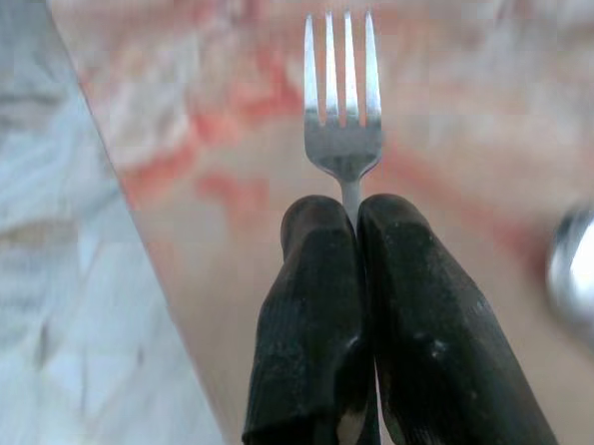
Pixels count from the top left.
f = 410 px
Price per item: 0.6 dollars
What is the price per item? The price per item is 0.6 dollars.
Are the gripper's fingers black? Yes, the gripper's fingers are black.
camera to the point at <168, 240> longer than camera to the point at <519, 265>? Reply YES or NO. YES
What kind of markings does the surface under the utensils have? It has blurry, irregular red patches on a pale pinkish-beige background.
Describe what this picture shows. Two black gripper fingers are at a metal fork over a pinkish surface with red patches, with part of a shiny metal object at the right edge and a pale bluish-grey area on the left.
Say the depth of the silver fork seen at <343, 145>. Roughly 11.5 centimetres from the viewpoint.
